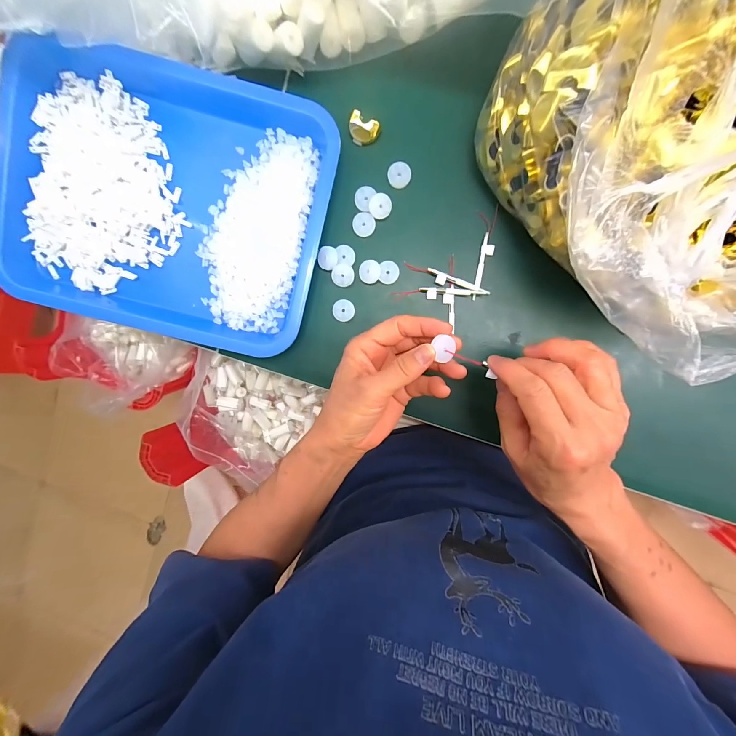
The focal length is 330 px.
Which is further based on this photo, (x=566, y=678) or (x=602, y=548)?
(x=602, y=548)

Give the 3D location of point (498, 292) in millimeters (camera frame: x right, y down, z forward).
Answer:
(120, -70, 304)

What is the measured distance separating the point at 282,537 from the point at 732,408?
42.4 cm

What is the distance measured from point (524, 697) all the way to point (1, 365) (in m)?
1.490

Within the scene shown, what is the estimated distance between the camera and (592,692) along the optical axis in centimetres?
16.2

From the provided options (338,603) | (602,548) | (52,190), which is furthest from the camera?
(52,190)

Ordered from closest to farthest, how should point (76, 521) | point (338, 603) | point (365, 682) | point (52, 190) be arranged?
point (365, 682) → point (338, 603) → point (52, 190) → point (76, 521)

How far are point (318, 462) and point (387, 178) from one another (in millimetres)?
259

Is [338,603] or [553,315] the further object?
[553,315]

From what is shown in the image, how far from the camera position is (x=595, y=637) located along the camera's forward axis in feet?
0.596

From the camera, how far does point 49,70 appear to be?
11.27 inches

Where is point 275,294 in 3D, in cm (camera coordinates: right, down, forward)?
(-8.9, -7.1, 31.7)

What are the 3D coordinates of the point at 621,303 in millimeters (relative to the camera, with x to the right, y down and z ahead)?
(163, -42, 212)

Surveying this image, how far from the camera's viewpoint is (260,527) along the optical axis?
29.5 cm

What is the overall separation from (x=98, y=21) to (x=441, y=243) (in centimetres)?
29.8

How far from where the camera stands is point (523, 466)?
0.233 meters

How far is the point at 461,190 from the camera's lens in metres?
0.298

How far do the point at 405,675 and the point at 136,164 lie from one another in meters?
0.426

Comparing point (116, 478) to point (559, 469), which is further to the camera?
point (116, 478)

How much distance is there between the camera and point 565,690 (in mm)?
164

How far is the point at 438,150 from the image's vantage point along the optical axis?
0.979 ft

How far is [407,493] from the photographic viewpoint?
13.33 inches

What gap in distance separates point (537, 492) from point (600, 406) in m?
0.076
